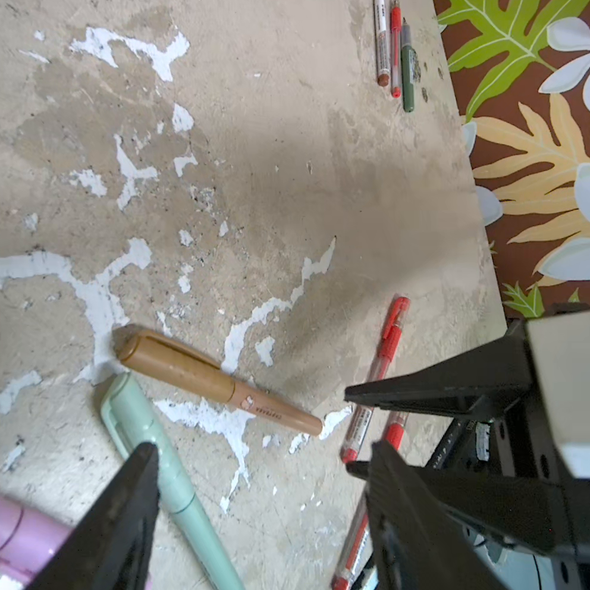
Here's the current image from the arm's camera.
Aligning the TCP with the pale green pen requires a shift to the left.
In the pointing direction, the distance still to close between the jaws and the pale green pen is 47 mm.
